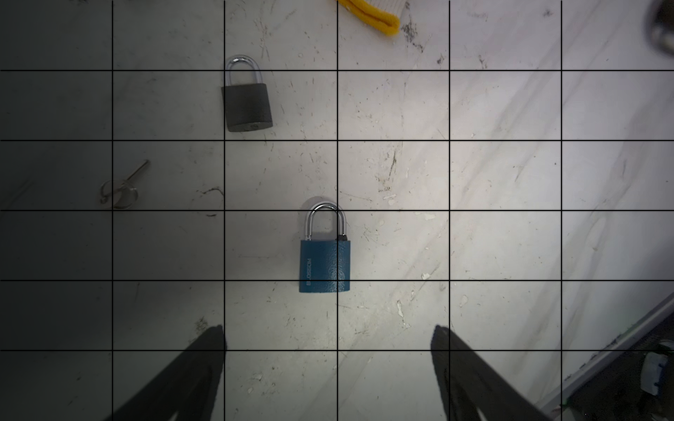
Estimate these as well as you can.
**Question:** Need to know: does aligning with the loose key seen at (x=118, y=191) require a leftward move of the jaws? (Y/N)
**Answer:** Y

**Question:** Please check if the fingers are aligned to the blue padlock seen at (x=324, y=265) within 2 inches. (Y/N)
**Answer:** Y

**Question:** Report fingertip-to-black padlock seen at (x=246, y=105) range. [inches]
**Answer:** 6.0 inches

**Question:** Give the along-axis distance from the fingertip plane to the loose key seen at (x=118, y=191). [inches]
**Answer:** 3.5 inches

